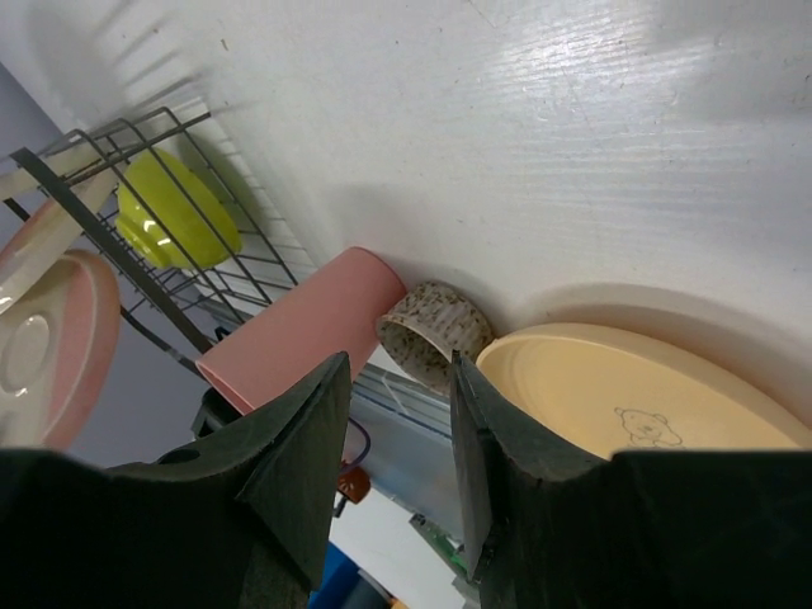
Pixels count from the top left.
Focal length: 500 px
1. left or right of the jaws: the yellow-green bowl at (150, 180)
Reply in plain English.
The answer is left.
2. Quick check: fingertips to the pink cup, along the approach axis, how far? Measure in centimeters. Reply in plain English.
11.2 centimeters or so.
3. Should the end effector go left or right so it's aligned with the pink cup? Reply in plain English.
The answer is left.
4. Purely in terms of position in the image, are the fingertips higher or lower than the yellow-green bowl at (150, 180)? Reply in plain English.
The fingertips are lower in the image.
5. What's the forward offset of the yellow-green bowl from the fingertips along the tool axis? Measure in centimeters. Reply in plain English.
Approximately 22.6 centimeters.
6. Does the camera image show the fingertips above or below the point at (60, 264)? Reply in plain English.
The fingertips appear below the point at (60, 264) in the camera image.
